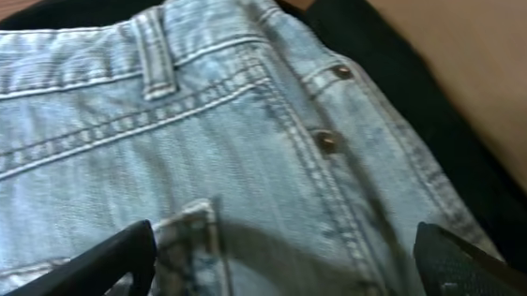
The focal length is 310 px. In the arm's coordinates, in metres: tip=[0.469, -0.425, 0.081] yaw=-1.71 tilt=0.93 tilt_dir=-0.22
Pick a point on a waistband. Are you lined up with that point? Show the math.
Waistband: at (58, 60)
Where the gripper would land if lowered vertically: (286, 245)
Offset right in the picture ≈ -0.107 m
Offset up in the picture ≈ 0.076 m
Picture right, in the arm's axes = (cos(yaw), sin(yaw)) = (cos(-1.71), sin(-1.71)) = (-0.139, -0.990)
Picture up, in the arm's axes = (-sin(yaw), cos(yaw)) = (0.990, -0.139)
Move = offset right × picture right + offset up × picture up = -0.107 × (-0.139, -0.990) + 0.076 × (0.990, -0.139) = (0.090, 0.095) m
Goal = tip + move = (0.469, -0.425) + (0.090, 0.095) = (0.559, -0.330) m
Length of the move = √(0.090² + 0.095²) = 0.131 m
Lined up (within 0.02 m)? 0.131 ≥ 0.02, so no
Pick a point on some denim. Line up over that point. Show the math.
Denim: at (167, 108)
Where the gripper would land if lowered vertically: (286, 245)
Offset right in the picture ≈ -0.053 m
Offset up in the picture ≈ 0.054 m
Picture right, in the arm's axes = (cos(yaw), sin(yaw)) = (cos(-1.71), sin(-1.71)) = (-0.139, -0.990)
Picture up, in the arm's axes = (-sin(yaw), cos(yaw)) = (0.990, -0.139)
Move = offset right × picture right + offset up × picture up = -0.053 × (-0.139, -0.990) + 0.054 × (0.990, -0.139) = (0.061, 0.045) m
Goal = tip + move = (0.469, -0.425) + (0.061, 0.045) = (0.530, -0.380) m
Length of the move = √(0.061² + 0.045²) = 0.076 m
Lined up before the move (within 0.02 m)? 0.076 ≥ 0.02, so no
